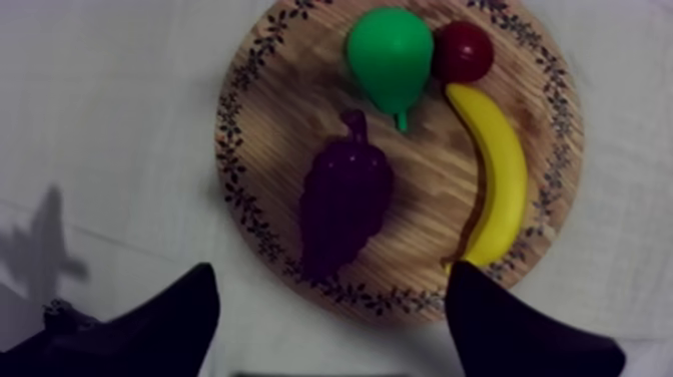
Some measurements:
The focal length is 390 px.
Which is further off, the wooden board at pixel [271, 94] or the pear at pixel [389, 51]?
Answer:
the wooden board
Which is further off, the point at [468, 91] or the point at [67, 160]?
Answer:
the point at [67, 160]
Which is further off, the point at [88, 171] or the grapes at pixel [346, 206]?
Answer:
the point at [88, 171]
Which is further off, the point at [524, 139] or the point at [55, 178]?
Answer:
the point at [55, 178]
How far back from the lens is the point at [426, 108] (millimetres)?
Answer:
about 299 millimetres
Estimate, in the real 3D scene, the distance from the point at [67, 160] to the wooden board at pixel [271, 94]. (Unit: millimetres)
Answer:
about 254 millimetres
